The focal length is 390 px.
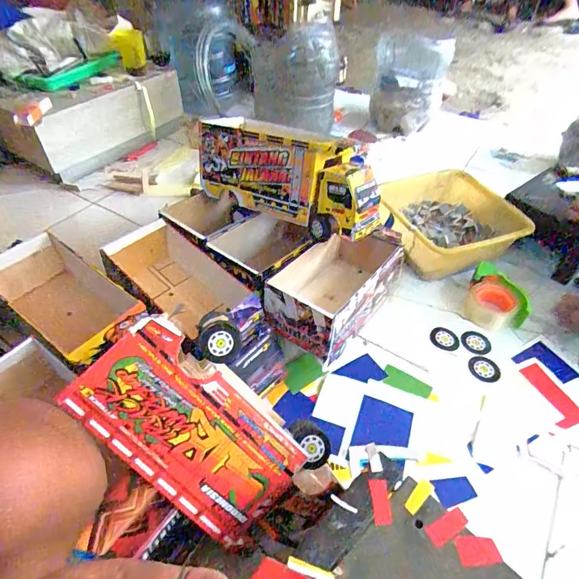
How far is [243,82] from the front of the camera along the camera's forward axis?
4.546 feet

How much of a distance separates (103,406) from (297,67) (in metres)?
0.94

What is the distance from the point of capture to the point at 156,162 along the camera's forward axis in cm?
119.6

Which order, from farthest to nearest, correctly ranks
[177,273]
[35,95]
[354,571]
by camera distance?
1. [35,95]
2. [177,273]
3. [354,571]

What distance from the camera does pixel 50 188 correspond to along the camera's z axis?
110.3 cm

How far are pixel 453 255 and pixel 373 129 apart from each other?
667mm

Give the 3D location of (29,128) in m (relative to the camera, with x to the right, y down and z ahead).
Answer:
(-0.674, -0.417, 1.019)

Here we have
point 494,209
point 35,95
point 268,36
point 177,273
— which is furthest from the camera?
point 268,36

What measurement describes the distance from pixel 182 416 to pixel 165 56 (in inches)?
45.76

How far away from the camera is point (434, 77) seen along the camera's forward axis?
1194mm

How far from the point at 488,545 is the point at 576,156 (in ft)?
3.51

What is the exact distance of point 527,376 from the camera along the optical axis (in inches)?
28.05

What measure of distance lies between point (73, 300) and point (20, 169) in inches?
26.10

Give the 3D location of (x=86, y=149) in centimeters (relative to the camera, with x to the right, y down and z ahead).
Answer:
(-57.5, -39.6, 111.3)

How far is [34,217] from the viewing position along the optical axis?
1.11 metres

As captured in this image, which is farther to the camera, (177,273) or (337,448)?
(177,273)

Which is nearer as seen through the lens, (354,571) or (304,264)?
(354,571)

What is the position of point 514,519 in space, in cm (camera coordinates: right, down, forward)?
(31.8, 32.6, 55.6)

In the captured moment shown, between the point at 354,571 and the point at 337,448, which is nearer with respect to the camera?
the point at 354,571

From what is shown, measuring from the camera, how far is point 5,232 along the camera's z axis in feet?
3.62

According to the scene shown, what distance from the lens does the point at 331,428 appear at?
641 mm

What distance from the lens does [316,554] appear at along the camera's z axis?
1.176 ft

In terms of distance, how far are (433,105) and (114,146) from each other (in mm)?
1003
